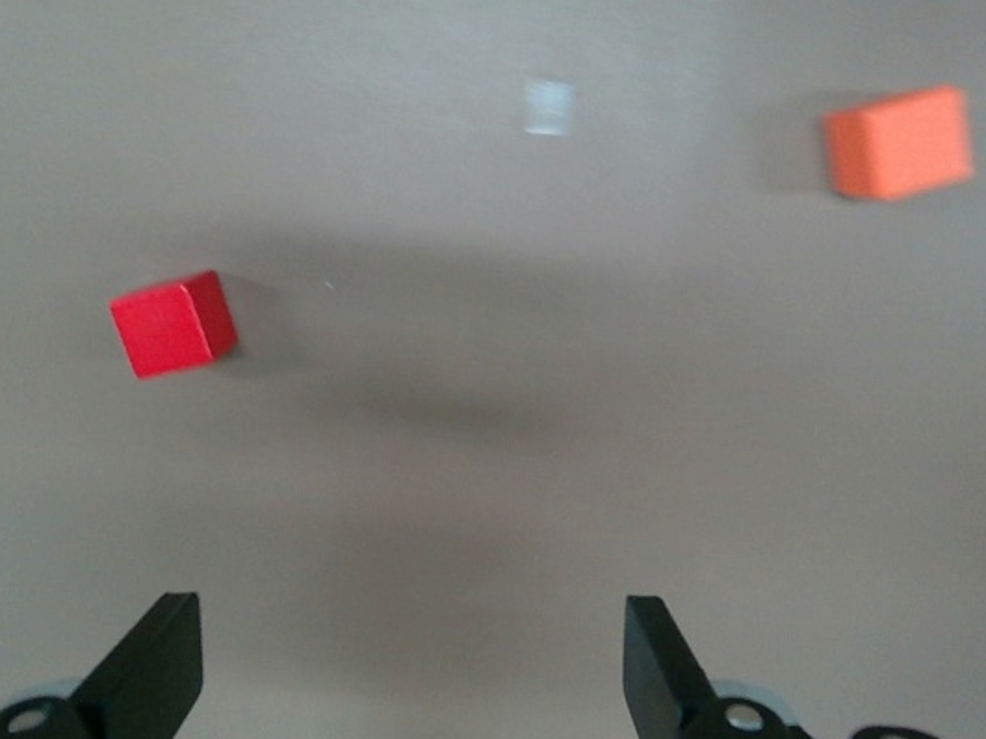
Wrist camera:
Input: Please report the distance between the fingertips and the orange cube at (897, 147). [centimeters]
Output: 37 centimeters
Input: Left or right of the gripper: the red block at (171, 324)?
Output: Left
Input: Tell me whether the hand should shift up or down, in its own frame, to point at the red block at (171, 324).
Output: Up
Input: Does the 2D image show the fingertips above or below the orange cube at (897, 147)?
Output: Below
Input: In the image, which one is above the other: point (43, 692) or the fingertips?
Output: The fingertips
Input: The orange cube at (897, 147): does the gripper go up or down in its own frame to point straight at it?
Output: Up
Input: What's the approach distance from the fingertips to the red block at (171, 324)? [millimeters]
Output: 255 millimeters
